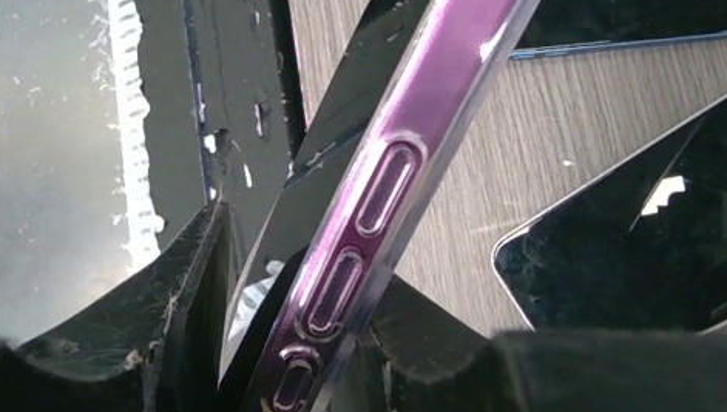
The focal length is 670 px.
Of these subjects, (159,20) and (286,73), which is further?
(159,20)

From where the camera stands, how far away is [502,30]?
0.248 feet

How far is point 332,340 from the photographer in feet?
0.29

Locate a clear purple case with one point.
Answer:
(436,76)

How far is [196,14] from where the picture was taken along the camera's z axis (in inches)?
15.61

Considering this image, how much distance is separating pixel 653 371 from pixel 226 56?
37.6 centimetres

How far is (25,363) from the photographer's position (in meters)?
0.04

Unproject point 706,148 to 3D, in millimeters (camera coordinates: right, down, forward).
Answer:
(132, -23, 273)

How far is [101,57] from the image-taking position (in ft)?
1.41

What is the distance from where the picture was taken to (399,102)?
0.253 feet

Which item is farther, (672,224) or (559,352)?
(672,224)

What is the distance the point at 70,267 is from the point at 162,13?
0.602 feet

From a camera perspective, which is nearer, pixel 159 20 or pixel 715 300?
pixel 715 300

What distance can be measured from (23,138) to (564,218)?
380 mm

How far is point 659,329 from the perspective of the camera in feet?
0.92

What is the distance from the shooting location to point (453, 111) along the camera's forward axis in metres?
0.08

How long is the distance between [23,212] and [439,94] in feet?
1.52

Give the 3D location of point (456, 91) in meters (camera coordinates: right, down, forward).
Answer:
(0.010, -0.013, 0.077)
